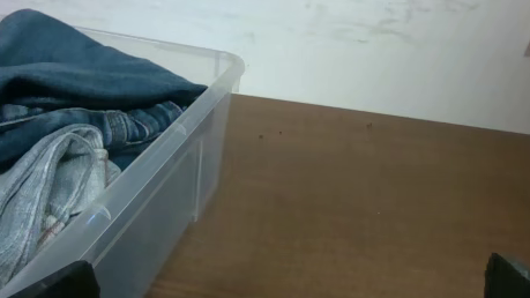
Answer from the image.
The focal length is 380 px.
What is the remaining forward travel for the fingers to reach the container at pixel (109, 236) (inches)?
Around 2.3 in forward.
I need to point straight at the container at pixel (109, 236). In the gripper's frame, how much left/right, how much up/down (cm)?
Shift 7.3 cm to the left and 3.2 cm down.
